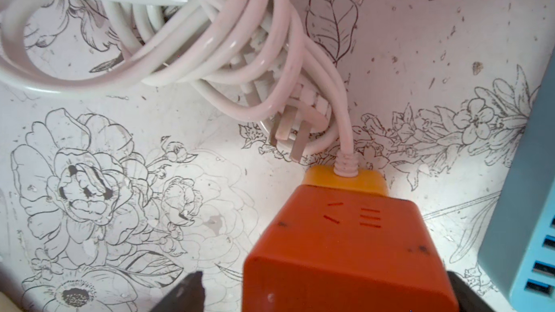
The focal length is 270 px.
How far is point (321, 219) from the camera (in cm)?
10.0
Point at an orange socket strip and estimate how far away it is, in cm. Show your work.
Pixel: (351, 309)
Opposite edges: (243, 273), (446, 273)
Size in pixels = 446 − 243 = 203 px
Physical size ≈ 5.7 cm
Depth = focal length × physical size / size in pixels = 270 × 5.7 / 203 = 7.6 cm
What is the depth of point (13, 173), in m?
0.193
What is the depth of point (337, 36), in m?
0.151
